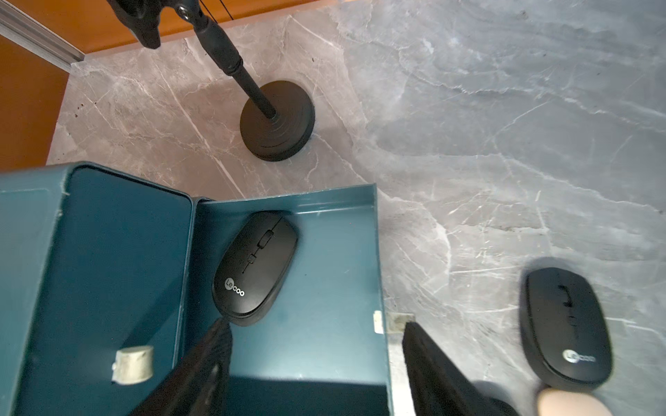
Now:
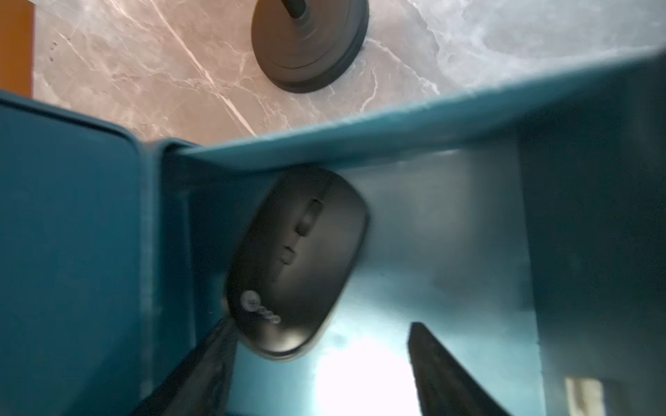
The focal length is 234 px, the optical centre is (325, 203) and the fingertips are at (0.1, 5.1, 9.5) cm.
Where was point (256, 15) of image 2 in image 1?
[244, 110]
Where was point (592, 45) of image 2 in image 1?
[427, 152]
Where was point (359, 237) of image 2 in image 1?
[292, 250]
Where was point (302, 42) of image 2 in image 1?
[271, 132]
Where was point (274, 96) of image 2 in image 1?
[252, 161]
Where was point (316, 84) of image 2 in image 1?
[280, 157]
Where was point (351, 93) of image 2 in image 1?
[302, 164]
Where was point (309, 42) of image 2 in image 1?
[276, 133]
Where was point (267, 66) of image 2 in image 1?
[249, 143]
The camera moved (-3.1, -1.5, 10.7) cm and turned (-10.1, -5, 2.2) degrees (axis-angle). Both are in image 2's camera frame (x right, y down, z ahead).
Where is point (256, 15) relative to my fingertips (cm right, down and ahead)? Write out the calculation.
In image 1: (244, 110)
Lens distortion: small
With the camera's turn undone = (244, 110) rotated by (10.1, 5, -2.2) degrees = (256, 65)
Disparity in y = 65 − 15 = 50 px
Pixels from centre = 65 − 203 = -138 px
Depth = (focal length × move down − pixels from centre × move ahead) / disparity = (234 × (-1.5) − (-138) × 10.7) / 50 = (-351 − (-1476.6)) / 50 = 1125.6 / 50 = 22.5 cm
Right of the camera ≈ -6.7 cm
Down from the camera ≈ -16.9 cm
From the fingertips = (right, down, depth) − fingertips = (-6.7, -16.9, 22.5) − (0.1, 5.1, 9.5) = (-6.8, -22.0, 13.0) cm
Between the fingers? no
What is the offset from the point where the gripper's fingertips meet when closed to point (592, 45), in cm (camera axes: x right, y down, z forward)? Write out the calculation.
In image 1: (427, 152)
Lens distortion: small
With the camera's turn undone = (427, 152) rotated by (10.1, 5, -2.2) degrees = (456, 98)
Disparity in x = 456 − 592 = -136 px
Pixels from centre = 456 − 325 = 131 px
Depth = (focal length × move right − pixels from centre × move ahead) / disparity = (234 × (-3.1) − 131 × 10.7) / (-136) = (-725.4 − 1401.7) / (-136) = -2127.1 / (-136) = 15.6 cm
Right of the camera ≈ 17.9 cm
Down from the camera ≈ -9.8 cm
From the fingertips = (right, down, depth) − fingertips = (17.9, -9.8, 15.6) − (0.1, 5.1, 9.5) = (17.8, -14.9, 6.1) cm
Between the fingers? no
